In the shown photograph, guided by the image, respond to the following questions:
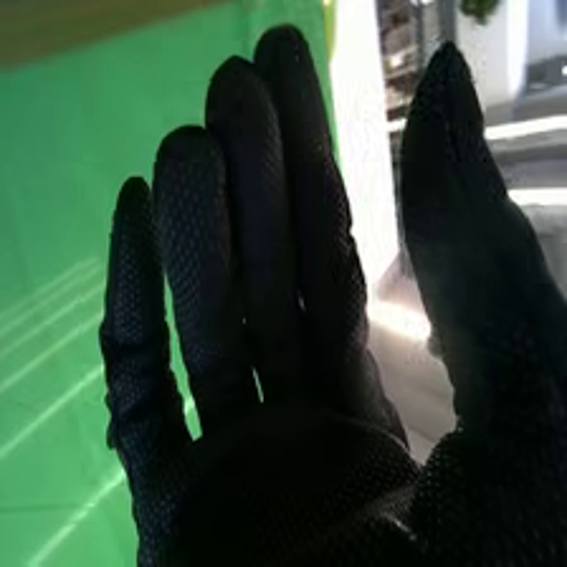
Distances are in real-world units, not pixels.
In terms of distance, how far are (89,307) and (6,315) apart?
5.59 inches

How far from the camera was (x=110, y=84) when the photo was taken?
2.222 feet

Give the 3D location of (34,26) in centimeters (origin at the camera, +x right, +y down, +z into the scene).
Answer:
(-51.9, -29.5, 58.5)

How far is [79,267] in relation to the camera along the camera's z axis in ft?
2.17

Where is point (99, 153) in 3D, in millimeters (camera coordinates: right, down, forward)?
(-442, -171, 674)

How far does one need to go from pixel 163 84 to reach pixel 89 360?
1.418 ft

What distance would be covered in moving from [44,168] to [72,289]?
15.7 cm

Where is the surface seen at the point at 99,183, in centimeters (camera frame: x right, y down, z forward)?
(-44.4, -13.1, 67.7)

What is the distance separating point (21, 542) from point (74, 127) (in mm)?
523

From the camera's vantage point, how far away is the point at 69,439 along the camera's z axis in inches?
26.14

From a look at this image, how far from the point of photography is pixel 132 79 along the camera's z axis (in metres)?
0.71

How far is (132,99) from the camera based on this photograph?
710mm

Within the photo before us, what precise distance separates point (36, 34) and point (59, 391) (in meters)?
0.43

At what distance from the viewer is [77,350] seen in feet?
2.19

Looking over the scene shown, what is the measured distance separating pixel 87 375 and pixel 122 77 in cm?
41.7

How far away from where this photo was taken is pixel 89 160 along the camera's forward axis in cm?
66.2

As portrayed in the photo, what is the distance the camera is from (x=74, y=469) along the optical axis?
672 mm

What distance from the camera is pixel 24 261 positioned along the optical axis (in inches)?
23.52
